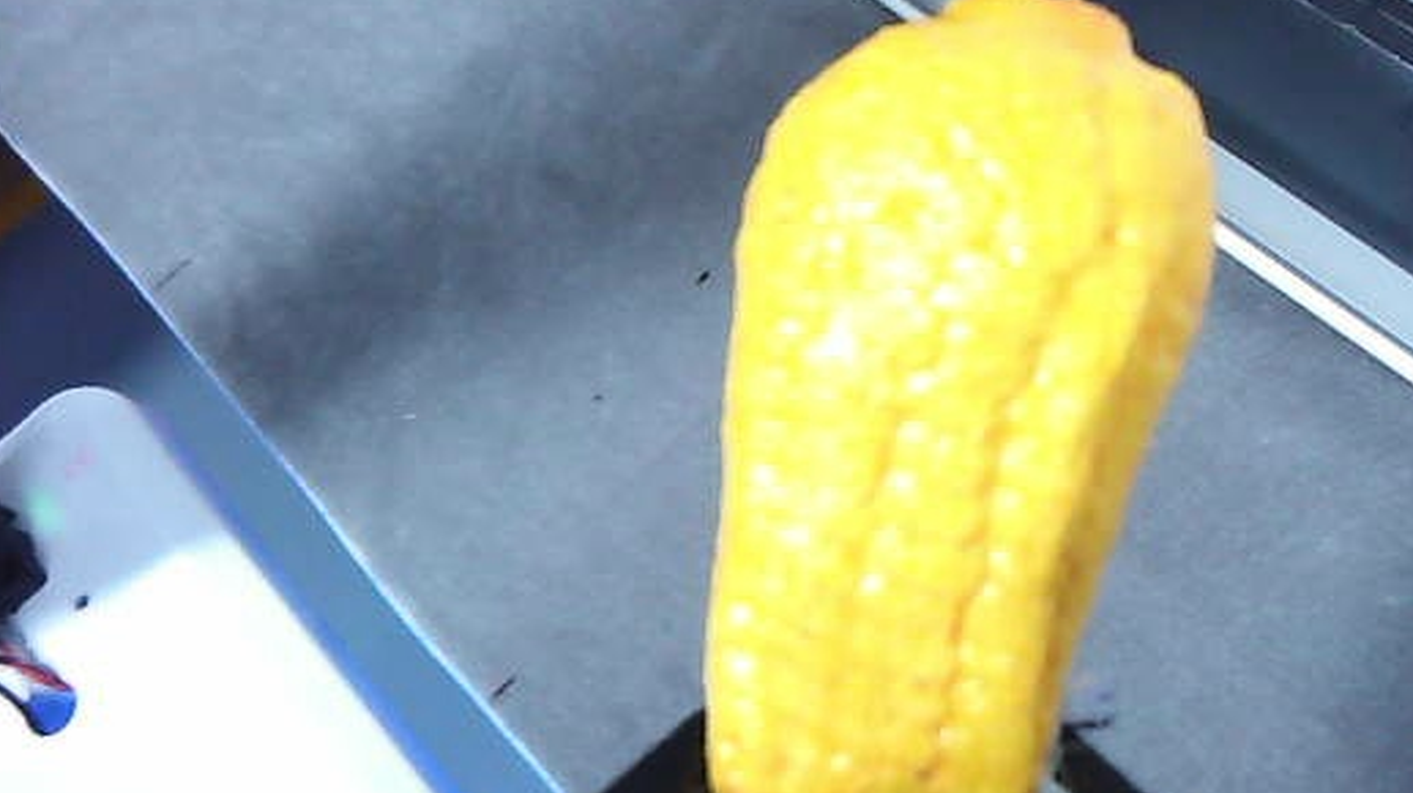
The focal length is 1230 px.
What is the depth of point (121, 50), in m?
0.52
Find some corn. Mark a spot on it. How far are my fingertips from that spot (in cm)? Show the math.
Where the fingertips would meet: pixel (873, 742), depth ≈ 13.4 cm
Corn: pixel (936, 479), depth ≈ 9.2 cm
Forward = object depth − fingertip depth = 9.2 − 13.4 = -4.2 cm
Right of the fingertips ≈ 0.5 cm
Down from the fingertips ≈ -2.8 cm
Distance = √(forward² + right² + down²) = √((-4.2)² + 0.5² + (-2.8)²) = 5.1 cm
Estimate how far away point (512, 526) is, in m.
0.42
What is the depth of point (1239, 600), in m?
0.37
